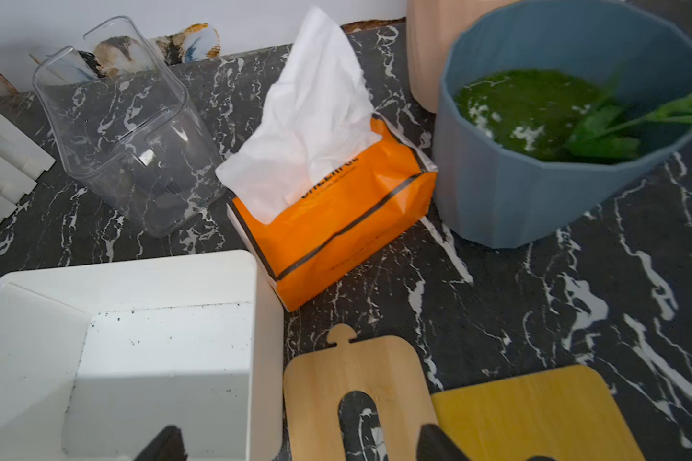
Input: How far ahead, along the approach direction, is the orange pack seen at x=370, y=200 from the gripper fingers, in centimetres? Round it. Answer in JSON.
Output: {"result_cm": 17}
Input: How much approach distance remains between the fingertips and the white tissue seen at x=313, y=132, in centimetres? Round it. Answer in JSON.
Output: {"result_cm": 18}
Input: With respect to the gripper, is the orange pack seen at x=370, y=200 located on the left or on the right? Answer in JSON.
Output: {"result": "right"}
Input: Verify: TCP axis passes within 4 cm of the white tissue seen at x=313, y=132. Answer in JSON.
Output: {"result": false}
